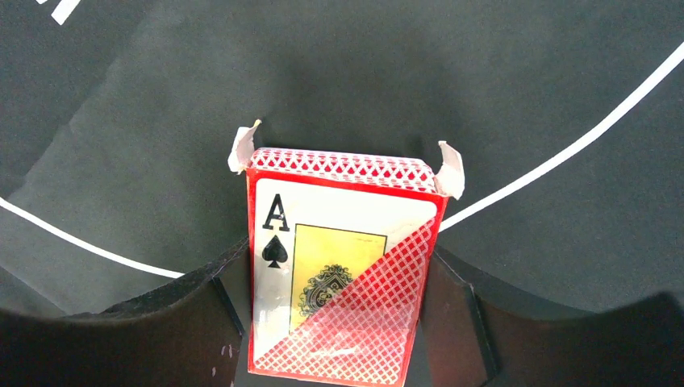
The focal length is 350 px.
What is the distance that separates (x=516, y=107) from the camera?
0.12 m

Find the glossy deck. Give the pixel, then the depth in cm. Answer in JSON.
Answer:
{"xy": [343, 266], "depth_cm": 12.1}

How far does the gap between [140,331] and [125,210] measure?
0.12 meters

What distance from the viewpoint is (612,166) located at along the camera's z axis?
13.0cm

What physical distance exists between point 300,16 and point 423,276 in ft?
0.32

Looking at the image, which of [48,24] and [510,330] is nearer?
[510,330]

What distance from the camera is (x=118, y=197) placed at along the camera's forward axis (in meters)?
0.16

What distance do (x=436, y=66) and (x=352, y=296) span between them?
0.280 feet

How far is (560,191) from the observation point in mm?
137

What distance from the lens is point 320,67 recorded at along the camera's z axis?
0.406 feet

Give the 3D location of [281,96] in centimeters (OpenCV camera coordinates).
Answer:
(-2.3, -3.7, 13.0)

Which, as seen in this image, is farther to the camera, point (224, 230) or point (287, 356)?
point (224, 230)

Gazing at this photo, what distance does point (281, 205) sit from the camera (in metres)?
0.12

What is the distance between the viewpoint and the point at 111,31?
0.12m

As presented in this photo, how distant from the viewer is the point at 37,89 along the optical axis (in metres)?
0.14

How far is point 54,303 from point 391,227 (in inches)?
7.93

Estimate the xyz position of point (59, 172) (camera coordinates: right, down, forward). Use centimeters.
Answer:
(-12.6, -1.1, 15.4)
